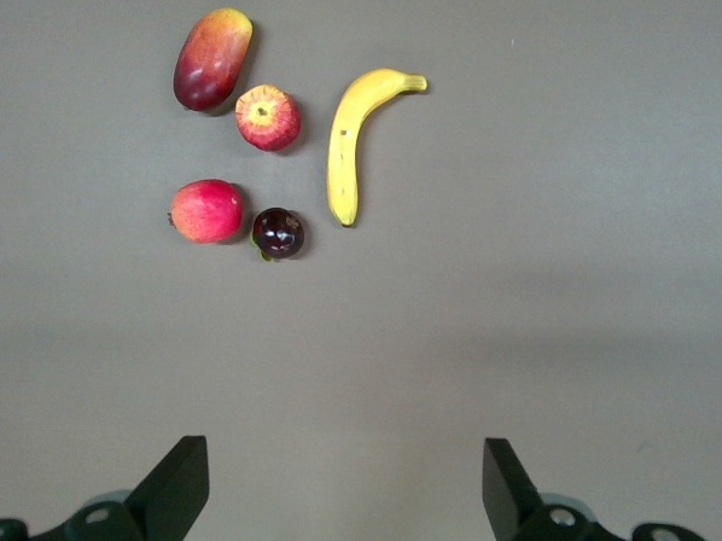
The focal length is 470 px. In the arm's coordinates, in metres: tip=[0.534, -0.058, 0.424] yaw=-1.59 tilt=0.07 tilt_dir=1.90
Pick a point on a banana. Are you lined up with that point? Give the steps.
Banana: at (353, 135)
Where the gripper would land: (388, 296)
Offset right in the image ~ -0.036 m
Offset up in the image ~ 0.190 m
Image right, in the arm's axes = (cos(yaw), sin(yaw)) = (cos(-1.59), sin(-1.59)) = (-0.019, -1.000)
Image up, in the arm's axes = (-sin(yaw), cos(yaw)) = (1.000, -0.019)
Move = offset right * image right + offset up * image up = -0.036 * (-0.019, -1.000) + 0.190 * (1.000, -0.019) = (0.191, 0.032) m
Goal = tip + move = (0.534, -0.058) + (0.191, 0.032) = (0.725, -0.026) m
Length of the move = sqrt(0.191**2 + 0.032**2) = 0.194 m
Lined up (within 0.02 m)? 0.194 >= 0.02, so no
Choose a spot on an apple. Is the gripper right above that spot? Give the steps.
Apple: at (268, 117)
Where the gripper would land: (388, 296)
Offset right in the image ~ -0.125 m
Offset up in the image ~ 0.207 m
Image right, in the arm's axes = (cos(yaw), sin(yaw)) = (cos(-1.59), sin(-1.59)) = (-0.019, -1.000)
Image up, in the arm's axes = (-sin(yaw), cos(yaw)) = (1.000, -0.019)
Move = offset right * image right + offset up * image up = -0.125 * (-0.019, -1.000) + 0.207 * (1.000, -0.019) = (0.209, 0.121) m
Goal = tip + move = (0.534, -0.058) + (0.209, 0.121) = (0.743, 0.063) m
Length of the move = sqrt(0.209**2 + 0.121**2) = 0.241 m
Lined up (within 0.02 m)? 0.241 >= 0.02, so no
